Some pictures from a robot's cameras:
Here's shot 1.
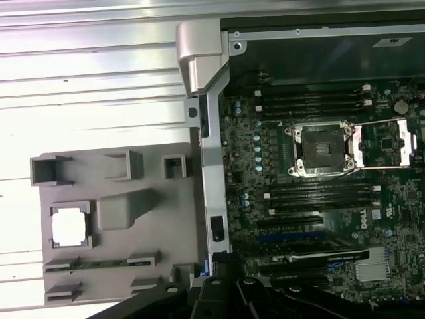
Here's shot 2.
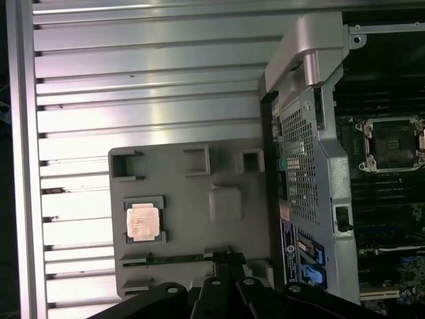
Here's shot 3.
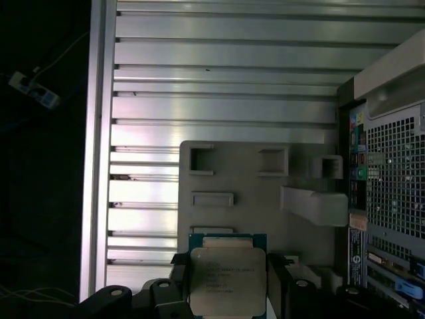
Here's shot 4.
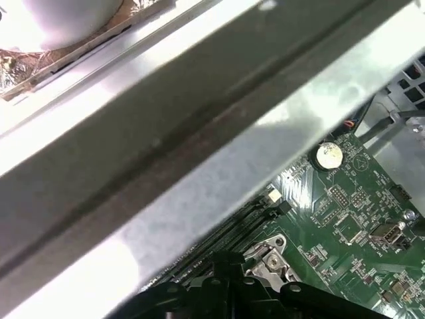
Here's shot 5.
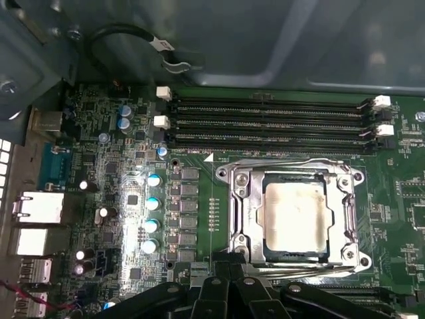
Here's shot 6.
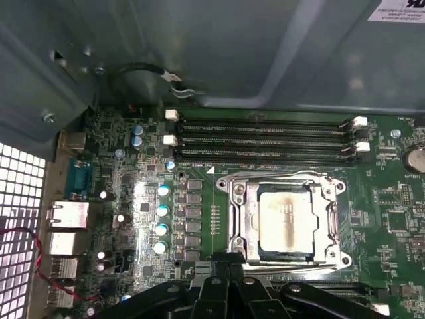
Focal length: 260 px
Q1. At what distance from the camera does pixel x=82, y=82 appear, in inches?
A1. roughly 6.2 inches

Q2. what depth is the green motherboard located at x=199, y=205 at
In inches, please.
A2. roughly 8.1 inches

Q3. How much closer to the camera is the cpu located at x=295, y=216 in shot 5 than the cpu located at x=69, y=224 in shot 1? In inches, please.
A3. 7.0 inches

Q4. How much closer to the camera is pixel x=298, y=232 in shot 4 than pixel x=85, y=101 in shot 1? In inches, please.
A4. 7.6 inches

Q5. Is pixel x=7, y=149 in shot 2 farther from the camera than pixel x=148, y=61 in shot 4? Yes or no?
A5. yes

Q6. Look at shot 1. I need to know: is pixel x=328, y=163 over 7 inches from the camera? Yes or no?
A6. yes

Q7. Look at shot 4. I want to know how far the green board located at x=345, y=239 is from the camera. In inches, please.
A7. roughly 7.3 inches

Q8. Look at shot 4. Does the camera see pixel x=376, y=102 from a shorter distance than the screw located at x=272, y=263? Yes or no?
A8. no

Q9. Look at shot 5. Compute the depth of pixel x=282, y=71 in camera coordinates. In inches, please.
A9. roughly 6.9 inches

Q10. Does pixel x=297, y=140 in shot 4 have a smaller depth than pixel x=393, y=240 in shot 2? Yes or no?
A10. yes

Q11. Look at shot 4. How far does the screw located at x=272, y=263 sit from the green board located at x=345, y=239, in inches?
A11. roughly 2.3 inches

